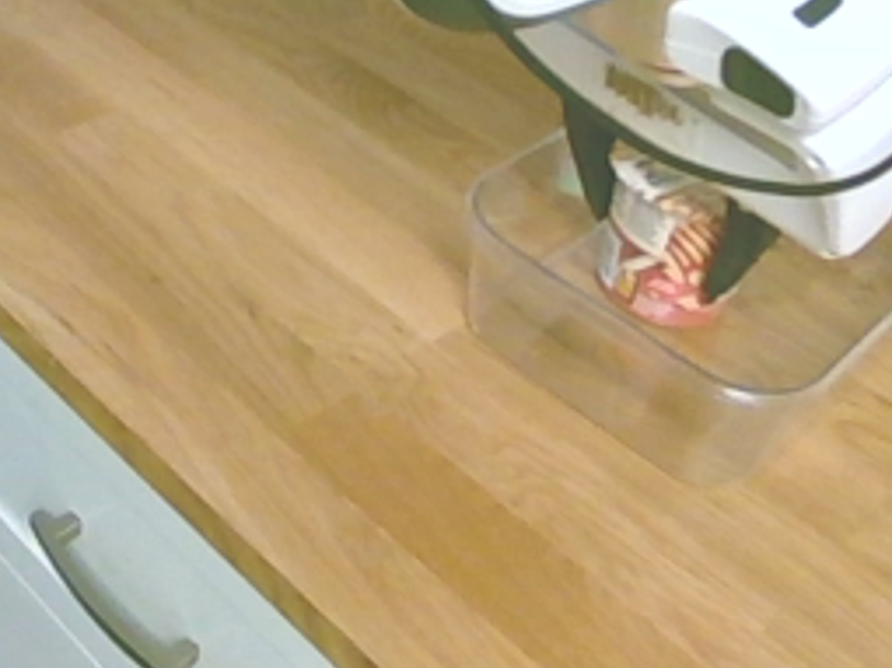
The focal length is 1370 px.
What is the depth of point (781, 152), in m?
0.53
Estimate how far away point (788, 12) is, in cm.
49.2
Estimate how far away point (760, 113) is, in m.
0.51
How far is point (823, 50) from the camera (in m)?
0.48
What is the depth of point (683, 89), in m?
0.56
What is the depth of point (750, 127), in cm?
54.1
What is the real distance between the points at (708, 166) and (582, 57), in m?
0.07
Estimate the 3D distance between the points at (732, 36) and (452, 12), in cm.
11.6
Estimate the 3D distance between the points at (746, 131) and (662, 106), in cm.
4.2
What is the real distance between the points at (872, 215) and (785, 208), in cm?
3.4
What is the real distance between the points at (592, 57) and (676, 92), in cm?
4.7
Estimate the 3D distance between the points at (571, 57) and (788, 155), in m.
0.11
